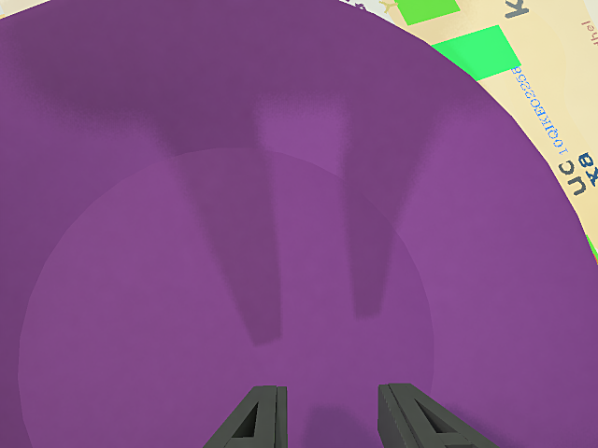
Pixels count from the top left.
Question: From the point at [181, 404], how far is the plate at [275, 231]? Use cm. No need to be exact.
Answer: about 5 centimeters

Question: Judging from the image, how far is the point at [64, 348] from the point at [195, 416]? Use cm. No need to be exact.
Answer: about 4 centimeters

Question: What is the depth value of the plate at [275, 231]? Use cm. No need to be exact.
Answer: about 12 centimeters

